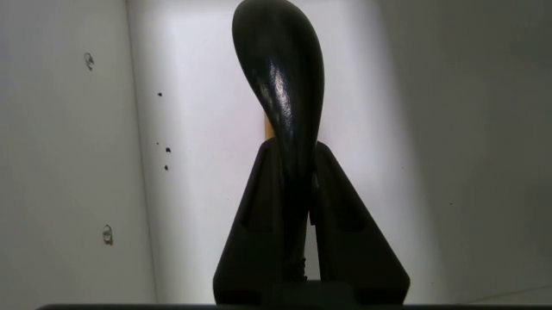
From the look of it, pixel [486, 35] is 22.0 centimetres from the camera.
From the look of it, pixel [461, 56] is 22.0 centimetres from the camera.
From the look of it, pixel [116, 18] is 21.1 centimetres from the camera.
